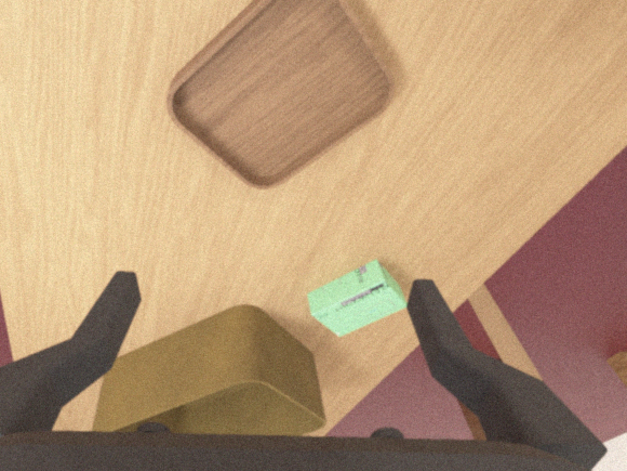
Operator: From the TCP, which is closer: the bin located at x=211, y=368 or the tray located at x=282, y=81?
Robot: the tray
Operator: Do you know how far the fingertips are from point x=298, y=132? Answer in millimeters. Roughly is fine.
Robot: 215 millimeters
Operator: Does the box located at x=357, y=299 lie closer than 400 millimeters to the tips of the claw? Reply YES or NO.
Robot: YES
